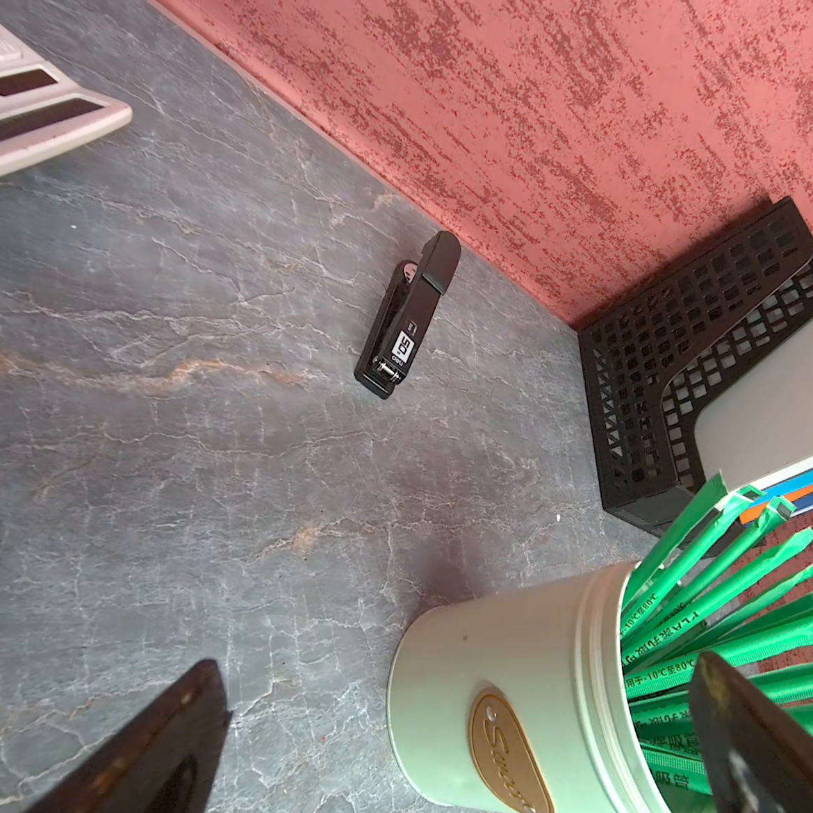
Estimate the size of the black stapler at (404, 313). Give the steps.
Actual size ≈ 14.6 cm
Opposite edges: (370, 390), (443, 231)
Size in the image = √((443 − 370)² + (390 − 231)²) = 175 px
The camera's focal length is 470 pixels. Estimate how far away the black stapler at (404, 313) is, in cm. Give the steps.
Distance = focal length × actual size / size in the image = 470 × 14.6 / 175 = 39.2 cm
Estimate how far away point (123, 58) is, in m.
0.317
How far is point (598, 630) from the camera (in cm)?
20.1
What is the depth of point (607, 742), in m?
0.182
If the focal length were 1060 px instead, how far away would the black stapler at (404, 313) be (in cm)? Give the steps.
Distance = focal length × actual size / size in the image = 1060 × 14.6 / 175 = 88.4 cm
